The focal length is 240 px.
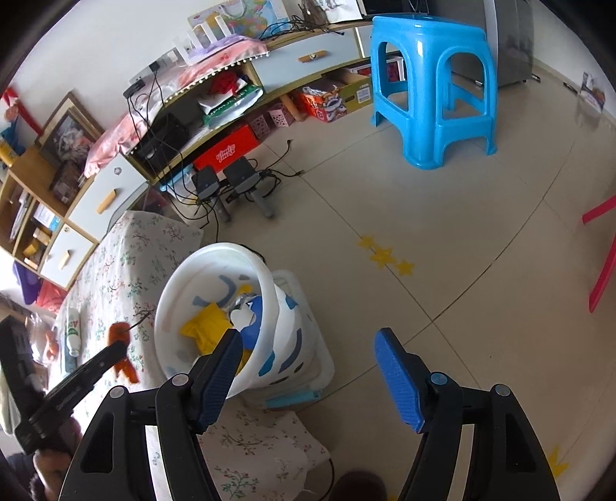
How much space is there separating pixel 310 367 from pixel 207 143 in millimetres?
910

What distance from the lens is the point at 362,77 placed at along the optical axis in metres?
0.753

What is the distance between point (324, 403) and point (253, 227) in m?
0.527

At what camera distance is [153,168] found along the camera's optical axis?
685 mm

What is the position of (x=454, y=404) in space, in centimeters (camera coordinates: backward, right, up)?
(-5.7, 4.7, -4.3)

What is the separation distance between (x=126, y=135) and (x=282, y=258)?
71.7 cm

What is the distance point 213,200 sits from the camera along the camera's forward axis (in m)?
0.717

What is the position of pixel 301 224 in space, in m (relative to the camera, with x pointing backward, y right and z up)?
(-0.653, -0.022, 0.132)

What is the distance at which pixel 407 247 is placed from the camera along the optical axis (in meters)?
0.532

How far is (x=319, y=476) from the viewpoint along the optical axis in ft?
1.207

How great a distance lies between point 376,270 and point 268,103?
86.7cm

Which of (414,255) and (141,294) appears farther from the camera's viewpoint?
(414,255)

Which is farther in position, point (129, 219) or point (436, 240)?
point (436, 240)

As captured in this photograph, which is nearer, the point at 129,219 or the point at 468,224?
the point at 129,219

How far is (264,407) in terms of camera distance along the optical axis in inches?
13.82

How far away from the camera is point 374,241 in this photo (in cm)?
56.5

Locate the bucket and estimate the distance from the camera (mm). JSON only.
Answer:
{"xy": [216, 308], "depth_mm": 331}

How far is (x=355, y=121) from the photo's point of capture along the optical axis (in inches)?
31.74
